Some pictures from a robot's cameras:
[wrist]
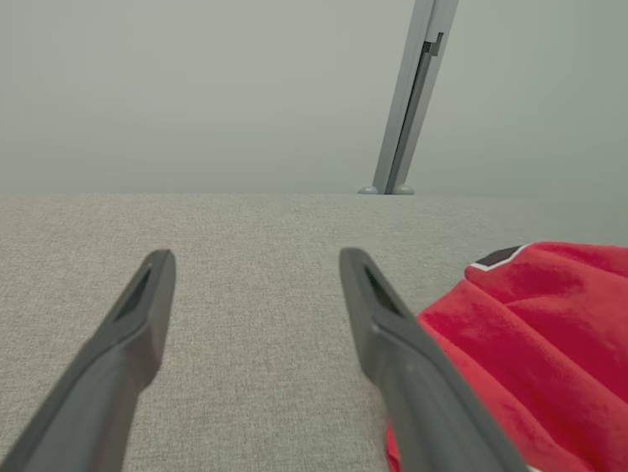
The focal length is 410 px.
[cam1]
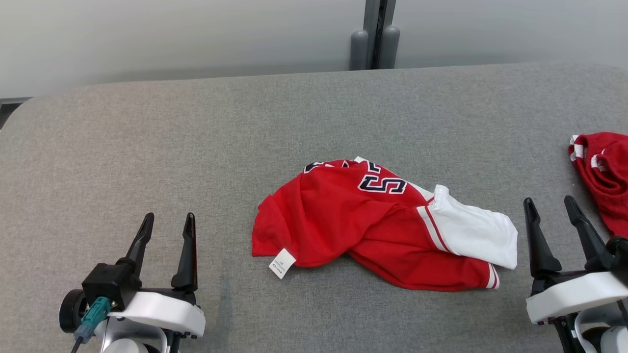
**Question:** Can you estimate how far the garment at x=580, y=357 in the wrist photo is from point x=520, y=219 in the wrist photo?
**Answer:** approximately 28.5 cm

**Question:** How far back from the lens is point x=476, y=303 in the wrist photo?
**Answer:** approximately 22.5 cm

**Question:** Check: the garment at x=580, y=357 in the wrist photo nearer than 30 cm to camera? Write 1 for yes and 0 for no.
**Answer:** 1

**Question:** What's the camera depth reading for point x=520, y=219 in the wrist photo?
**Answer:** approximately 45.1 cm

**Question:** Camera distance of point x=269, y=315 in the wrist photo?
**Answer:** approximately 26.7 cm

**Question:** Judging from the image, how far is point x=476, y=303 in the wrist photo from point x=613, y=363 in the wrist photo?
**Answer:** approximately 6.1 cm

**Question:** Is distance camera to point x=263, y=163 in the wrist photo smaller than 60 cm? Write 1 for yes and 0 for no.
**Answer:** 0

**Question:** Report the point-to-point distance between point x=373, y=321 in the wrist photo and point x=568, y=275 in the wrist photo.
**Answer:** approximately 17.1 cm

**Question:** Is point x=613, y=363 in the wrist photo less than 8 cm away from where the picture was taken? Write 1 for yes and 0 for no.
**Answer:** 0

